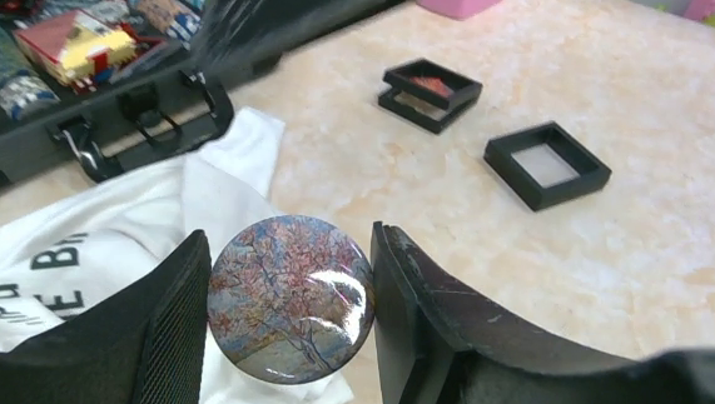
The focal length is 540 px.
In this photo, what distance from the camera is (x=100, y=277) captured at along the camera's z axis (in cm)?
32.8

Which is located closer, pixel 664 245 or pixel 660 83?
pixel 664 245

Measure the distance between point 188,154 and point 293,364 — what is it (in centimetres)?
34.7

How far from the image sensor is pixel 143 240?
0.352 meters

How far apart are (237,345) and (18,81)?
390mm

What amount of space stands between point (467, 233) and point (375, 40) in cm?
28.2

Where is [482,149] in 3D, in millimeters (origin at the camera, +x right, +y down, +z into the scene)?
(106, -46, 479)

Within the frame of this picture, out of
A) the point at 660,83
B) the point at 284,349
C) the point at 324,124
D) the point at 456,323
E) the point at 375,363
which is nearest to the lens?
the point at 456,323

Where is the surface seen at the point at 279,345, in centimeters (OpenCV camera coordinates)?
(-1.9, 3.4, 12.9)

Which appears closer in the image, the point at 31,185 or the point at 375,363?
the point at 375,363

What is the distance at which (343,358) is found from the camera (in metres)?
0.131

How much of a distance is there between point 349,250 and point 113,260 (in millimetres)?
241

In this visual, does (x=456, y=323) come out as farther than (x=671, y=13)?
No

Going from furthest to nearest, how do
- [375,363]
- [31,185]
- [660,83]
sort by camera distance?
[660,83]
[31,185]
[375,363]

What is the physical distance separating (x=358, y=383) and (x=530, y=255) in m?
0.158

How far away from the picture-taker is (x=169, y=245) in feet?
1.187

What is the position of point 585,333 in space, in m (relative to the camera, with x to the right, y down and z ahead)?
(0.142, 0.082, 0.361)

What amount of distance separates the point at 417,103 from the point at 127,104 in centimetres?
26.0

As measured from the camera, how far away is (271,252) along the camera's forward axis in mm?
138

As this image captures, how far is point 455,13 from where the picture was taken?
63.8 cm

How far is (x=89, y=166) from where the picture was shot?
400mm

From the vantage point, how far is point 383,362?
135 mm

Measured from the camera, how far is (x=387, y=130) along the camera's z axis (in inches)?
19.31
